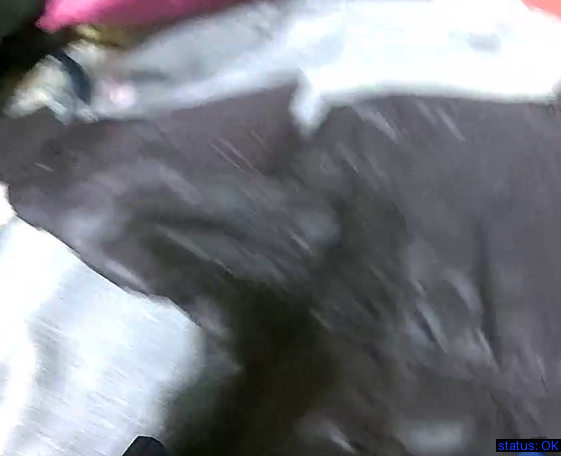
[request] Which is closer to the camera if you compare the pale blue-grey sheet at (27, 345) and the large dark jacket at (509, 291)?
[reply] I'd say the large dark jacket.
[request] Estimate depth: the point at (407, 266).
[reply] 6.6 inches, roughly.
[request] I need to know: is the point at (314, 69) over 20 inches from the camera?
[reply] no
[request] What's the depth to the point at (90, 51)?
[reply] 18.9 inches, roughly.
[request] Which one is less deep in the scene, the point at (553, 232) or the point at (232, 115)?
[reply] The point at (553, 232).
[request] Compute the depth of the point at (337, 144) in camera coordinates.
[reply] About 9.1 inches from the camera.
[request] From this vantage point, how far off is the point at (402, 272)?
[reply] It's about 6.5 inches away.
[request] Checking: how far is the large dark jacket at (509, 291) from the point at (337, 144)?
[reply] Straight line: 5.0 inches.
